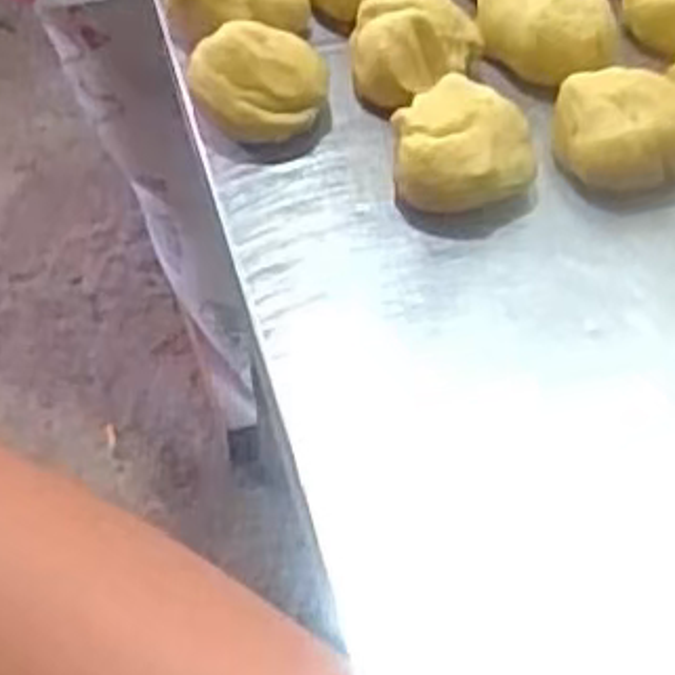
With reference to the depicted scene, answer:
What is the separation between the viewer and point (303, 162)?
0.419 m

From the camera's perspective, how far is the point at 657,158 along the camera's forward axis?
0.399 m

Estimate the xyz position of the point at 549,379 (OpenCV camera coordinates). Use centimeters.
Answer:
(6.0, 1.2, 36.8)

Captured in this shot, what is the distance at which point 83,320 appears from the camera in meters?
1.385

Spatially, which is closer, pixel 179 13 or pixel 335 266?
pixel 335 266

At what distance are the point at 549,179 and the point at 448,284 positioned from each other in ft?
0.169

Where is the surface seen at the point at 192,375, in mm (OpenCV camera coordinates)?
(-147, 38, 1333)

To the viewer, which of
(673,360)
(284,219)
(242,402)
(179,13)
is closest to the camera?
(673,360)

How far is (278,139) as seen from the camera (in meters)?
0.420

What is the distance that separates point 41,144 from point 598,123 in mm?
1199

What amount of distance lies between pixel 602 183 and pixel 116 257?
3.496 ft

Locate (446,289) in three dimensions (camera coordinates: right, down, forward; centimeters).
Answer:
(3.3, -1.4, 38.7)

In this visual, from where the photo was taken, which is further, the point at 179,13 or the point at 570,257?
the point at 179,13

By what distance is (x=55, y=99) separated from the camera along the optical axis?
5.129 feet

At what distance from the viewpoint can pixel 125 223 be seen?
1.492m

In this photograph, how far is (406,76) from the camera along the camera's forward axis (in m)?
0.416

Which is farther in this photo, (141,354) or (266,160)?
(141,354)

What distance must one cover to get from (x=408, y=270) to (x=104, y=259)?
3.529ft

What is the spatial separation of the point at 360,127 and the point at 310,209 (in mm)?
38

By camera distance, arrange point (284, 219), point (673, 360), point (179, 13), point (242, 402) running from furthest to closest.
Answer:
point (242, 402), point (179, 13), point (284, 219), point (673, 360)

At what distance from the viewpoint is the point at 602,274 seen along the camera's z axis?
1.272 feet

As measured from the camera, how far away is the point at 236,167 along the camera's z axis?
1.394ft

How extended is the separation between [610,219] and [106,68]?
65.6cm
